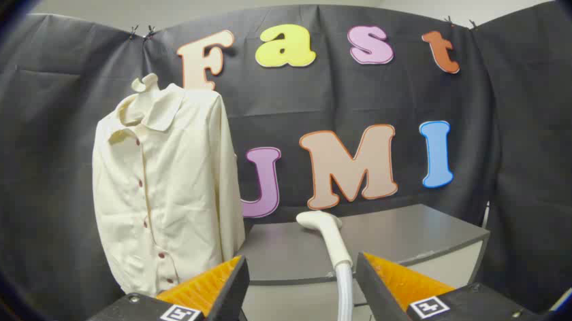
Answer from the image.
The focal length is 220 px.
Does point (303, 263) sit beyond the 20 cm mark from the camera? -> yes
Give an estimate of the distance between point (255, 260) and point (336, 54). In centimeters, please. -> 79.8
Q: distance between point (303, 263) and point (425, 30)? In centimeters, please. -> 113.3
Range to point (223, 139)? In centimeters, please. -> 42.6
